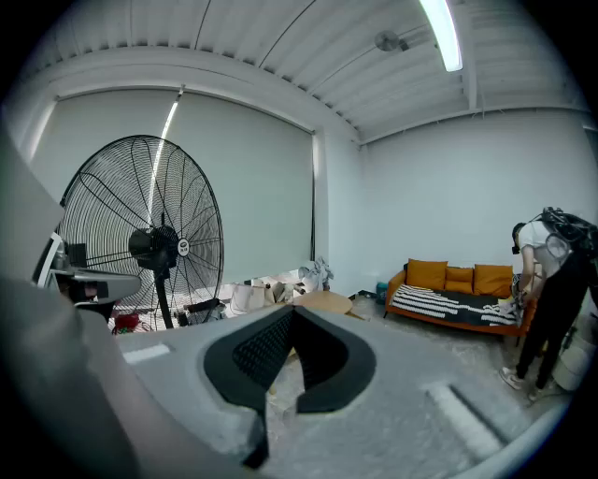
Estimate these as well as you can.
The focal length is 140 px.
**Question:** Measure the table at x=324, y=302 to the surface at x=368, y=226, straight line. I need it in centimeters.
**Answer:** My estimate is 158.4 centimeters.

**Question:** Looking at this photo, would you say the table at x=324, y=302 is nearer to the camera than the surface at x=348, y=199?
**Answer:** yep

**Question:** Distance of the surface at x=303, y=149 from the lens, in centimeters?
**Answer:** That's 168.2 centimeters.

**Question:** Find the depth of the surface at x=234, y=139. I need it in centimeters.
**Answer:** Close to 114.1 centimeters.

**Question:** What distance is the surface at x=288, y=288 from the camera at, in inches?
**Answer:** Its depth is about 46.3 inches.

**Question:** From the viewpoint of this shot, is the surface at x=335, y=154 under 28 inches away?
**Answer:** nope

